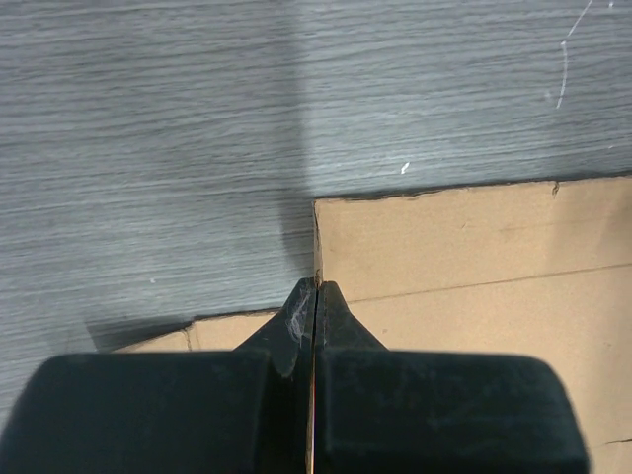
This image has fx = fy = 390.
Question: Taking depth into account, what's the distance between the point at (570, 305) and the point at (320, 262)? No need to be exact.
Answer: roughly 16 cm

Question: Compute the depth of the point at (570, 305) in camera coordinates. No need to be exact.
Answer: roughly 24 cm

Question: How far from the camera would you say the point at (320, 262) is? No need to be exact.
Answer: roughly 20 cm

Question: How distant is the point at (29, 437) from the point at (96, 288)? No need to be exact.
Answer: roughly 17 cm

